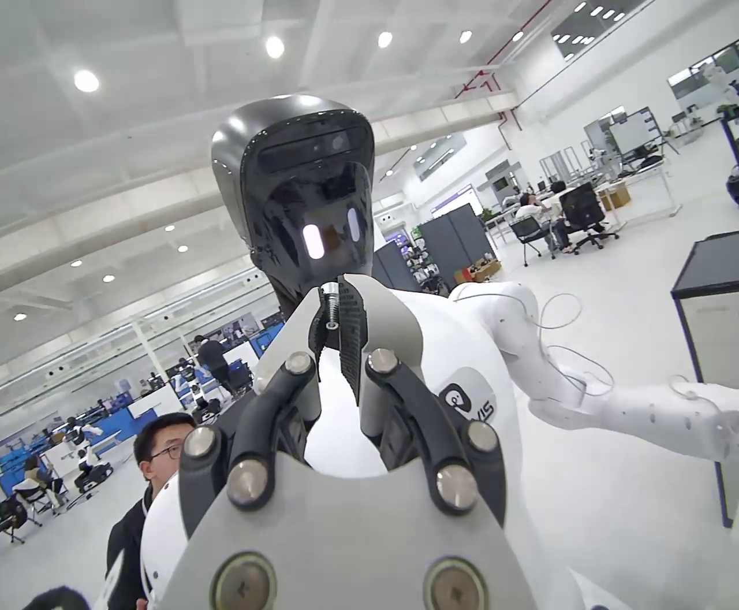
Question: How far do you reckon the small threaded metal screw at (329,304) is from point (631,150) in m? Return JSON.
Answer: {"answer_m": 7.37}

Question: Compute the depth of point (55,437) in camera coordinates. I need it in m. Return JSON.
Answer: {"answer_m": 4.60}

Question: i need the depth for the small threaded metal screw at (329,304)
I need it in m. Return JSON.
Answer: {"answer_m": 0.13}

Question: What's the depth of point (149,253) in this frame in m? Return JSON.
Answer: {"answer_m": 5.52}

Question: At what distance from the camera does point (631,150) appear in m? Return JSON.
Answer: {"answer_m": 4.55}

